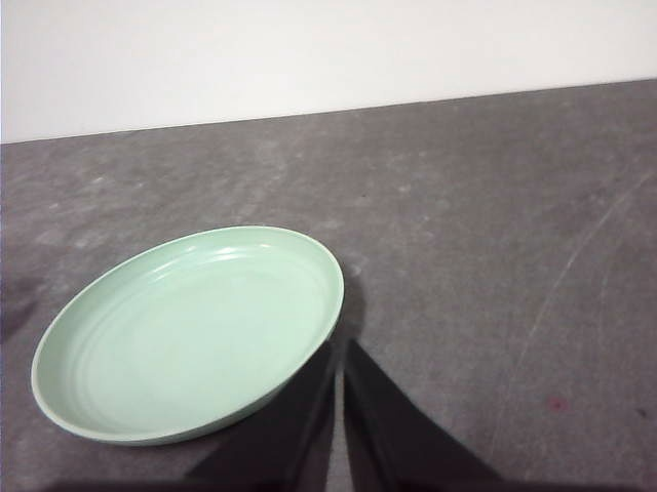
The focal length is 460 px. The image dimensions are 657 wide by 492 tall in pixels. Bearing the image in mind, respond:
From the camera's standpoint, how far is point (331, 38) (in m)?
0.657

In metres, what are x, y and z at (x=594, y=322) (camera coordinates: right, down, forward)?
(0.154, 0.046, 0.277)

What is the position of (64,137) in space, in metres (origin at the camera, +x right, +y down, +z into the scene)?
(-0.481, -0.189, 0.821)

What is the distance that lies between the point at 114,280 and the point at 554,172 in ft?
1.305

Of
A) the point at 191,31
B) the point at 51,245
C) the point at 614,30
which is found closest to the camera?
the point at 51,245

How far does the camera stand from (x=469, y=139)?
0.540 meters

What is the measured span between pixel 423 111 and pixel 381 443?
0.626m

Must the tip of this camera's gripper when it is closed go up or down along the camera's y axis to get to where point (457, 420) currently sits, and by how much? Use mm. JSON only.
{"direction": "down", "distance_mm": 60}

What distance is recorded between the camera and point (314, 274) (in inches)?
13.39

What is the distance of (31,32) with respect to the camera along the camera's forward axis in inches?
28.31

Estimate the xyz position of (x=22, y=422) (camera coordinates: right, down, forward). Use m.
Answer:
(-0.190, 0.108, 0.279)

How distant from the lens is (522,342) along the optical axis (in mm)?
272

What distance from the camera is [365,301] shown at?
1.062 feet

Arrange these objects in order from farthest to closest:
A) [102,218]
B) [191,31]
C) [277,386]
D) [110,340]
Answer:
[191,31] > [102,218] > [110,340] > [277,386]

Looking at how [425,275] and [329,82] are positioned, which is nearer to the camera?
[425,275]

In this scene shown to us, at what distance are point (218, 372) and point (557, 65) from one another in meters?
0.602

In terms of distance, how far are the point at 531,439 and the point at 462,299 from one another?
106mm

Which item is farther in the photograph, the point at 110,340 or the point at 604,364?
the point at 110,340

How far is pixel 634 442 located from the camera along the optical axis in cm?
21.2

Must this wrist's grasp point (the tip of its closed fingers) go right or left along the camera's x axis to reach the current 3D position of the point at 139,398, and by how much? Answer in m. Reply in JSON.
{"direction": "left", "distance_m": 0.118}

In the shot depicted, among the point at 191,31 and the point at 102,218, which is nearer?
the point at 102,218

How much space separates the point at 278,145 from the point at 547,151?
333 mm

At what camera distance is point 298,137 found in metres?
0.640

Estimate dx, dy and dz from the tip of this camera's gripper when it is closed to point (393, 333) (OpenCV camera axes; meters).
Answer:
(0.035, 0.027, 0.171)

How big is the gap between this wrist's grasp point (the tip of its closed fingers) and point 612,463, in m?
0.161

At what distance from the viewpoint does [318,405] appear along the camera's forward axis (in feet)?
0.293

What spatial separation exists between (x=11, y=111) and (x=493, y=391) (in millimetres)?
912
